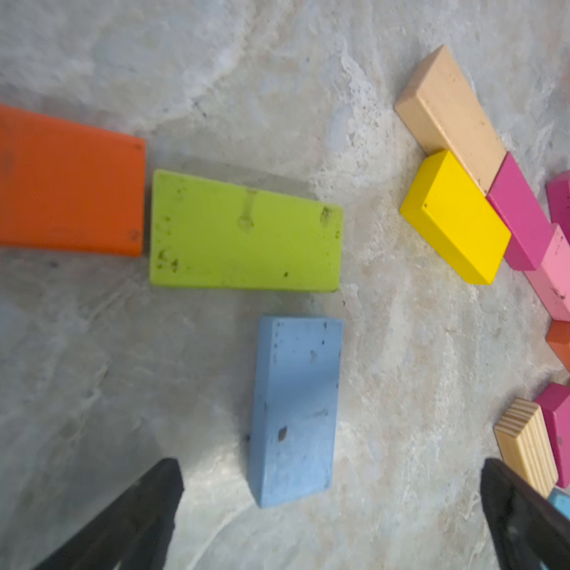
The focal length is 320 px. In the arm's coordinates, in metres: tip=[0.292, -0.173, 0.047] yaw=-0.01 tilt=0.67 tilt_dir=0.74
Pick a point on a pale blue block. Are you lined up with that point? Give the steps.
Pale blue block: pixel (297, 410)
Spot straight below the gripper: (306, 443)
Error right in the picture ≈ -0.003 m
Error up in the picture ≈ 0.012 m
Picture right, in the arm's axes = (cos(yaw), sin(yaw)) = (cos(-0.01), sin(-0.01)) = (1.000, -0.010)
Picture up, in the arm's axes = (-sin(yaw), cos(yaw)) = (0.010, 1.000)
Move = error right × picture right + error up × picture up = -0.003 × (1.000, -0.010) + 0.012 × (0.010, 1.000) = (-0.003, 0.012) m
Target = tip + move = (0.292, -0.173) + (-0.003, 0.012) = (0.289, -0.161) m
Distance to move = √((-0.003)² + 0.012²) = 0.012 m
Lined up (within 0.02 m)? 0.012 < 0.02, so yes
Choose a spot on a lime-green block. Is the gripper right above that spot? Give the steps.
Lime-green block: pixel (245, 232)
Spot straight below the gripper: (306, 443)
Error right in the picture ≈ -0.021 m
Error up in the picture ≈ 0.067 m
Picture right, in the arm's axes = (cos(yaw), sin(yaw)) = (cos(-0.01), sin(-0.01)) = (1.000, -0.010)
Picture up, in the arm's axes = (-sin(yaw), cos(yaw)) = (0.010, 1.000)
Move = error right × picture right + error up × picture up = -0.021 × (1.000, -0.010) + 0.067 × (0.010, 1.000) = (-0.020, 0.067) m
Target = tip + move = (0.292, -0.173) + (-0.020, 0.067) = (0.272, -0.106) m
Distance to move = √((-0.020)² + 0.067²) = 0.070 m
Lined up (within 0.02 m)? 0.070 ≥ 0.02, so no
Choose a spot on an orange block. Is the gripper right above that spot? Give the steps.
Orange block: pixel (5, 168)
Spot straight below the gripper: (306, 443)
Error right in the picture ≈ -0.073 m
Error up in the picture ≈ 0.076 m
Picture right, in the arm's axes = (cos(yaw), sin(yaw)) = (cos(-0.01), sin(-0.01)) = (1.000, -0.010)
Picture up, in the arm's axes = (-sin(yaw), cos(yaw)) = (0.010, 1.000)
Move = error right × picture right + error up × picture up = -0.073 × (1.000, -0.010) + 0.076 × (0.010, 1.000) = (-0.072, 0.077) m
Target = tip + move = (0.292, -0.173) + (-0.072, 0.077) = (0.220, -0.096) m
Distance to move = √((-0.072)² + 0.077²) = 0.105 m
Lined up (within 0.02 m)? 0.105 ≥ 0.02, so no
